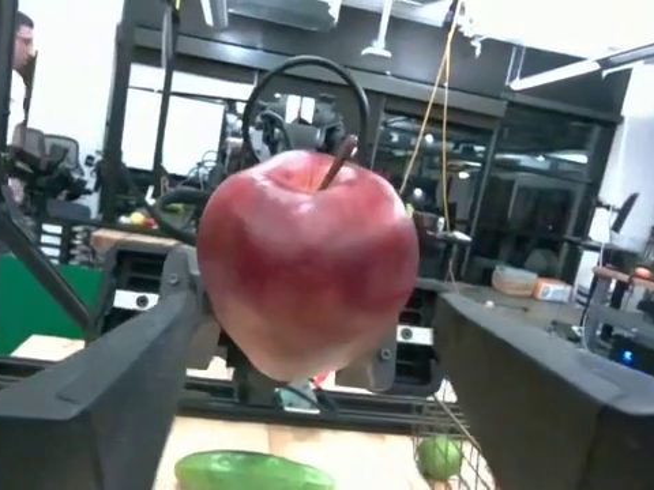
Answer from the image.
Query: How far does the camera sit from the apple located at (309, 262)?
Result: 11 cm
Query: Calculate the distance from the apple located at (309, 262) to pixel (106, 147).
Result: 206 cm
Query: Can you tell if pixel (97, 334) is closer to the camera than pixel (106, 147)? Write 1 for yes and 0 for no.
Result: 1
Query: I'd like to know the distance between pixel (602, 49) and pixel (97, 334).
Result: 443 cm
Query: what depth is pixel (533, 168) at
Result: 511 cm
